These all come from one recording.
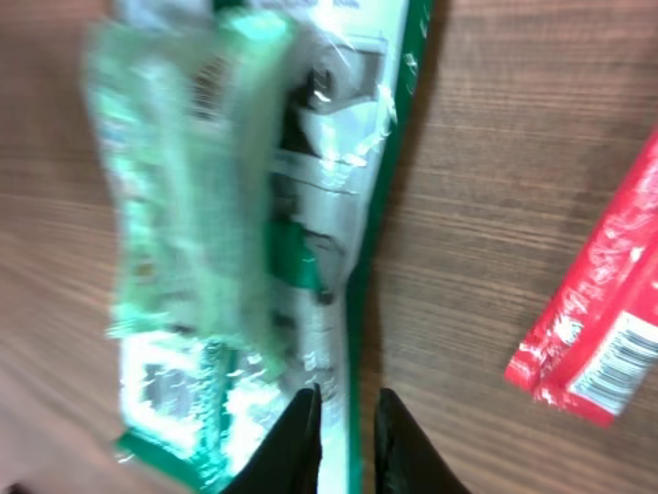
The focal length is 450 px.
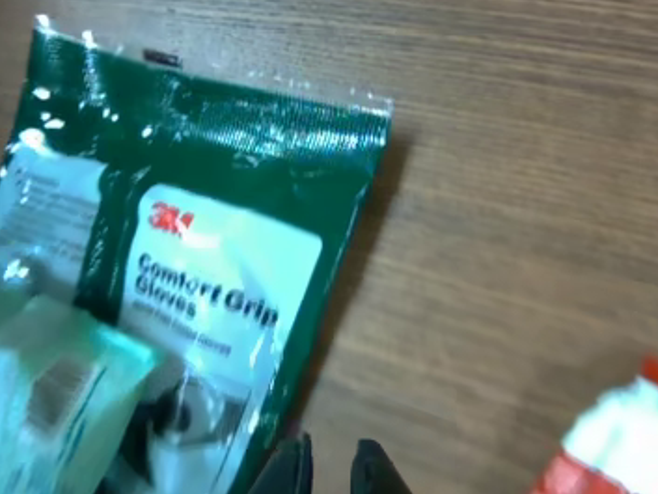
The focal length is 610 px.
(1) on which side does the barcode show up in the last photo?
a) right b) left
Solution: b)
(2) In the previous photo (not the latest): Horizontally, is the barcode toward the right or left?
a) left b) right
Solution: b)
